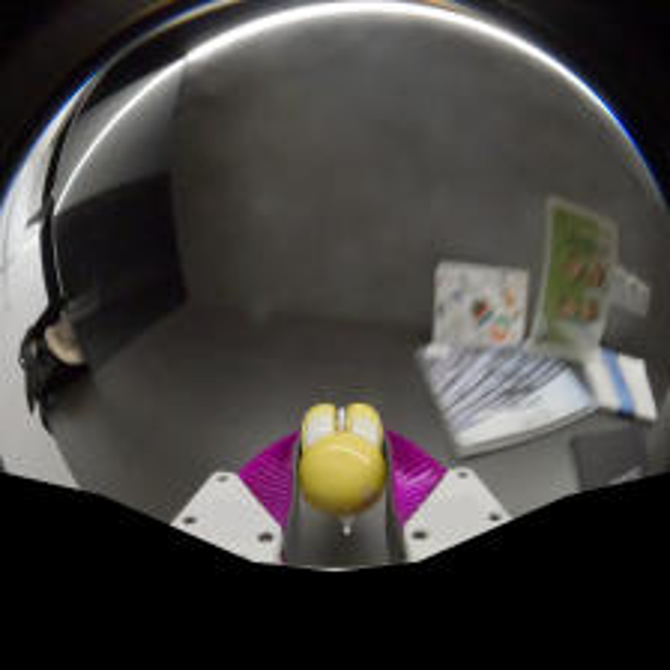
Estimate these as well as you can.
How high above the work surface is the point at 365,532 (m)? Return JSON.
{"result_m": 0.000}
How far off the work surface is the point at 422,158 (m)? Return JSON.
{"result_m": 0.351}
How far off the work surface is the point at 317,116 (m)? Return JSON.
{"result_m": 0.456}
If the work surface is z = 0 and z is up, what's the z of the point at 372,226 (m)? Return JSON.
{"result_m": 0.205}
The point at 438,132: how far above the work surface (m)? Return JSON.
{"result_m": 0.414}
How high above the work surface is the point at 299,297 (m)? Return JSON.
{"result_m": 0.039}
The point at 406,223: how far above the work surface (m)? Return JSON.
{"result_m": 0.214}
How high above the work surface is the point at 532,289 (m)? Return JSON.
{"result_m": 0.119}
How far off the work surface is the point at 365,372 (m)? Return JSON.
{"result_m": 0.000}
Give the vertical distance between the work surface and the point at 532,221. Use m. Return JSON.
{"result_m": 0.264}
